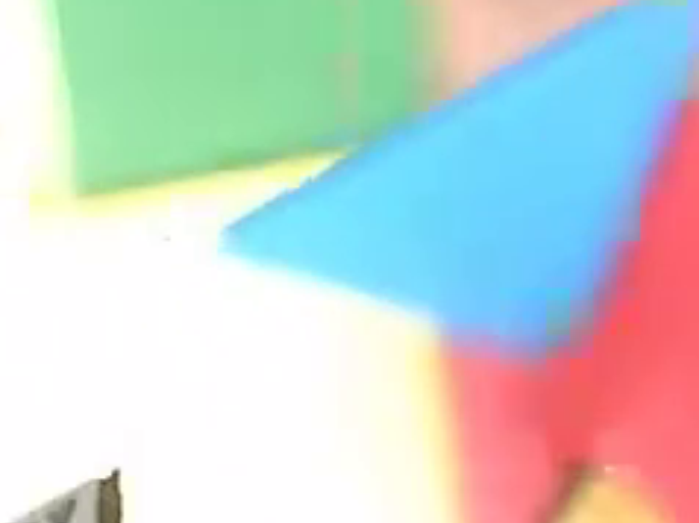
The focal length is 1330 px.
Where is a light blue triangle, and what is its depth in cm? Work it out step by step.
Position in the image: (512, 174)
Endpoints: (463, 92), (590, 314)
Size in the image = sqrt((590 - 463)^2 + (314 - 92)^2) = 256 px
Physical size ≈ 2.5 cm
Distance = focal length * physical size / size in the image = 1330 * 2.5 / 256 = 13.0 cm
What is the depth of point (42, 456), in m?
0.138
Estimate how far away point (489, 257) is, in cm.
12.6
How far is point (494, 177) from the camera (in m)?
0.124
